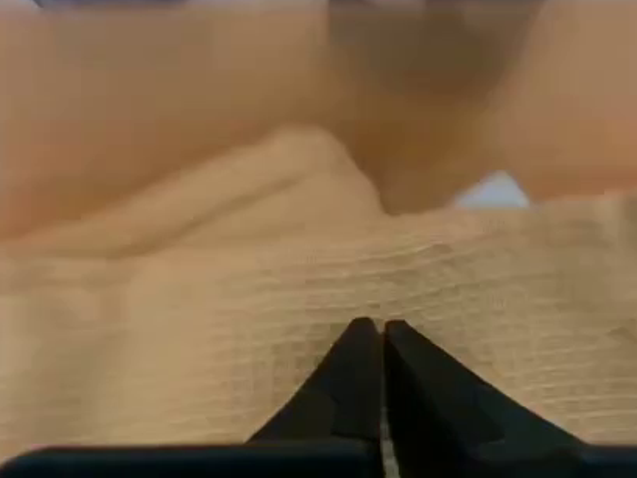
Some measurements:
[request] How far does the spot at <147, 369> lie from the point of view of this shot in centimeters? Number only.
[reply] 12.8
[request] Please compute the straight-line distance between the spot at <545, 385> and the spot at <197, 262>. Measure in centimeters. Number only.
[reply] 9.5
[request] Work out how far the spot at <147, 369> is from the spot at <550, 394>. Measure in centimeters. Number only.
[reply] 10.1
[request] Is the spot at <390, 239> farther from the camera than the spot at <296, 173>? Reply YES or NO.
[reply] NO.
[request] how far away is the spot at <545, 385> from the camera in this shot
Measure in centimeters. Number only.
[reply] 12.1
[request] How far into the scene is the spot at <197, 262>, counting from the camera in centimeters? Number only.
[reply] 13.7
